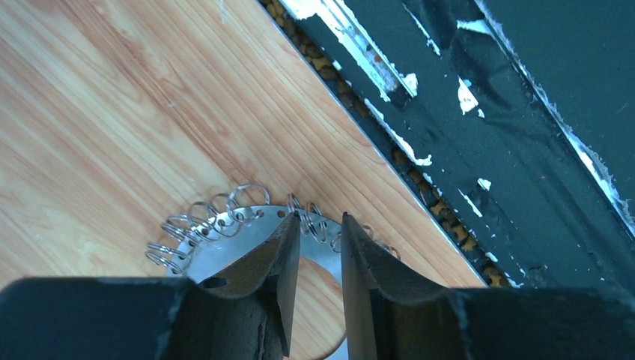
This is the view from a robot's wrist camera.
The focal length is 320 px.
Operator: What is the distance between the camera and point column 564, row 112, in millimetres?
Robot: 145
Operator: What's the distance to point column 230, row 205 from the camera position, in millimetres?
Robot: 175
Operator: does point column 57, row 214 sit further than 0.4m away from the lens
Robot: no
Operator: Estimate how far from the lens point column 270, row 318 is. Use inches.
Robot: 2.2
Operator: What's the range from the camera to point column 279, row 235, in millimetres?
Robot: 116
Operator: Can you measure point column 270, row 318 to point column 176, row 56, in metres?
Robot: 0.140
